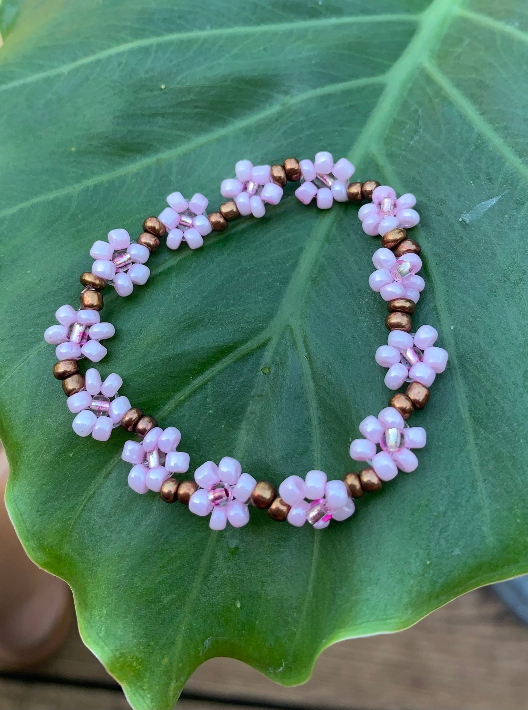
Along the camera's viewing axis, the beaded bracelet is 4.1 inches out.
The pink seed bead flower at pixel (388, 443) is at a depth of 4.0 inches.
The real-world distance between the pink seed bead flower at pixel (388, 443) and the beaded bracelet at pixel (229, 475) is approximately 0.9 inches.
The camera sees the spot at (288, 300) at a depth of 4.4 inches.
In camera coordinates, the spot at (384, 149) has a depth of 4.5 inches.
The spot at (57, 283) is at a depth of 4.5 inches.
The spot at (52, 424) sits 4.3 inches from the camera.
